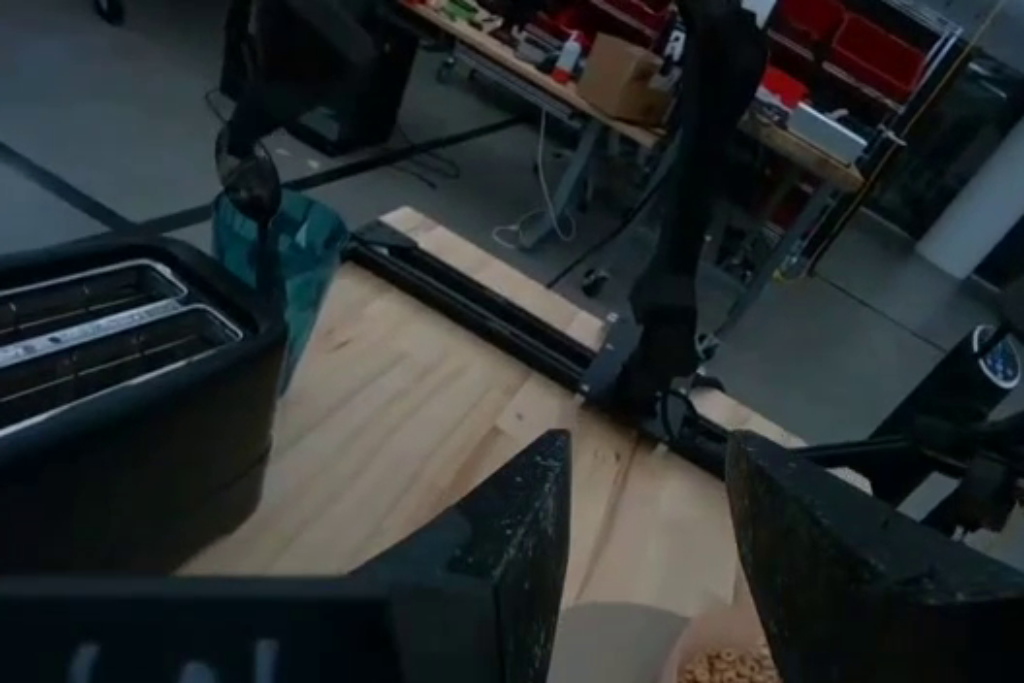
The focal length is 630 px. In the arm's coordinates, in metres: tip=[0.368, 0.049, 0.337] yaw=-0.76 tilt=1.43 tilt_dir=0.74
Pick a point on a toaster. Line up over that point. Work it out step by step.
Toaster: pixel (128, 340)
Where the gripper would land: below the picture
Gap right in the picture ≈ -0.190 m
Gap up in the picture ≈ 0.192 m
Picture right, in the arm's axes = (cos(yaw), sin(yaw)) = (cos(-0.76), sin(-0.76)) = (0.725, -0.689)
Picture up, in the arm's axes = (-sin(yaw), cos(yaw)) = (0.689, 0.725)
Move = gap right × picture right + gap up × picture up = -0.190 × (0.725, -0.689) + 0.192 × (0.689, 0.725) = (-0.005, 0.270) m
Target = tip + move = (0.368, 0.049) + (-0.005, 0.270) = (0.363, 0.319) m
Distance to move = √((-0.005)² + 0.270²) = 0.270 m
Lined up already (within 0.02 m)? 0.270 ≥ 0.02, so no
